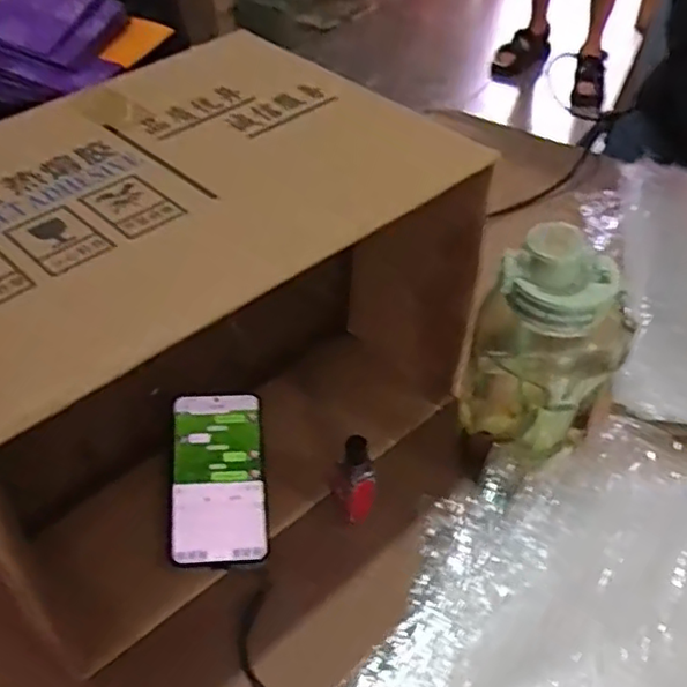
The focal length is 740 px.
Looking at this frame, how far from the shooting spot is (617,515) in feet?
1.742

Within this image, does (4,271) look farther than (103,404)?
No

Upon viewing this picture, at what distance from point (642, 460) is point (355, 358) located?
0.257 m

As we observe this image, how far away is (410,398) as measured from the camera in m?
0.647

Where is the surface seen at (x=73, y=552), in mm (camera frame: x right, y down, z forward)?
(-201, 156, 528)

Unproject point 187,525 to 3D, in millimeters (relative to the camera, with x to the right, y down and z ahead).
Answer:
(-121, 143, 557)

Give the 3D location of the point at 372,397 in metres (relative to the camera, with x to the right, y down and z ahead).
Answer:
(0.025, 0.050, 0.642)

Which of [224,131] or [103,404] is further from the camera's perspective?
[103,404]

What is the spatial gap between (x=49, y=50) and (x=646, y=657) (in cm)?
180.4

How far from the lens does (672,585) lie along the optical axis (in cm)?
49.5

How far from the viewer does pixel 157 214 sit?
0.467 metres

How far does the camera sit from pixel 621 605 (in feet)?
1.604

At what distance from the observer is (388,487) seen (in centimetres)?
60.7

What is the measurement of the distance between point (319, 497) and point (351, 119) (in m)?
0.292

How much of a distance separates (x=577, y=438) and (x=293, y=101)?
1.131ft

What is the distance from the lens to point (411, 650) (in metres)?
0.470

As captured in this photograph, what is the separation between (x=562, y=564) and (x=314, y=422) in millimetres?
234

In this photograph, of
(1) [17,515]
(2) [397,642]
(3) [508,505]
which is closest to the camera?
(2) [397,642]

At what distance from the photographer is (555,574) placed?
1.642ft

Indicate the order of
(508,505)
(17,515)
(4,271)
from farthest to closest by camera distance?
(17,515) > (508,505) > (4,271)

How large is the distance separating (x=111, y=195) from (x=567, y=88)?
8.223 feet

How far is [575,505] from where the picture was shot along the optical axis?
535 mm

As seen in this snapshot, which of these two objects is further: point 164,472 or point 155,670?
point 164,472
